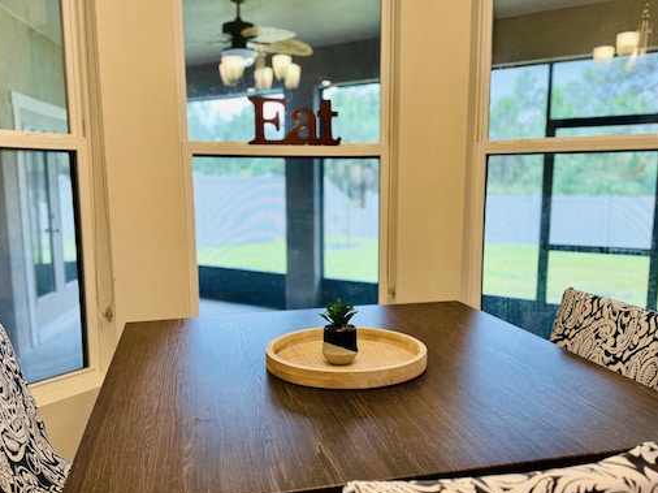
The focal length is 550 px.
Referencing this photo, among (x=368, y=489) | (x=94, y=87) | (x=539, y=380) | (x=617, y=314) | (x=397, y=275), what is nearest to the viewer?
(x=368, y=489)

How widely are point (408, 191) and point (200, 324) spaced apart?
51.4 inches

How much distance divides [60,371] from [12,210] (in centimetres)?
67

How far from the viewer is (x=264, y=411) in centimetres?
115

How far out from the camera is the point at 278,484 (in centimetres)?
87

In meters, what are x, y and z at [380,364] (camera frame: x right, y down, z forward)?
(0.13, 0.30, 1.39)

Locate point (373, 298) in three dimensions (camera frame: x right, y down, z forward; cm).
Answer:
(23, 27, 284)

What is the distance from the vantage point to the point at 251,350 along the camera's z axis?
1570mm

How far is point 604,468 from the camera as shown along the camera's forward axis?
26.0 inches

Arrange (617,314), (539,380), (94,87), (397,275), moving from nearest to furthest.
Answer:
1. (539,380)
2. (617,314)
3. (94,87)
4. (397,275)

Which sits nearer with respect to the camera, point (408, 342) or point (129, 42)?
point (408, 342)

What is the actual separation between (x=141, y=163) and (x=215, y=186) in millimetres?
373

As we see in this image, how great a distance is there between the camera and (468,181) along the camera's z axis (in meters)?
2.68

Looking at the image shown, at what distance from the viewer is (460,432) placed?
105 centimetres

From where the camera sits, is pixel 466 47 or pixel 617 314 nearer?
pixel 617 314

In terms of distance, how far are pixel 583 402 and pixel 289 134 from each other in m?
1.80

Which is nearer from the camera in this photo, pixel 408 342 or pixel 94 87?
pixel 408 342

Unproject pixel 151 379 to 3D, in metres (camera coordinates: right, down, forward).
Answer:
(-0.44, 0.33, 1.35)

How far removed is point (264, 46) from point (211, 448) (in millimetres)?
2049

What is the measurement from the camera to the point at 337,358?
1.37 meters

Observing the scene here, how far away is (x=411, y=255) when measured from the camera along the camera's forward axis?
2745mm

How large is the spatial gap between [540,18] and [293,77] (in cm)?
113

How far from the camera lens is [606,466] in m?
0.67
